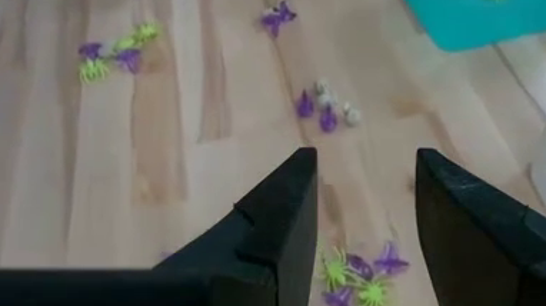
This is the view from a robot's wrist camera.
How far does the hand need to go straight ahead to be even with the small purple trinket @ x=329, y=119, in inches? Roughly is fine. 11 inches
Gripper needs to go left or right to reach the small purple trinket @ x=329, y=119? left
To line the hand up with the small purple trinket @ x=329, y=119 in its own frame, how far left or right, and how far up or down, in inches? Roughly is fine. 1 inch left, 4 inches down
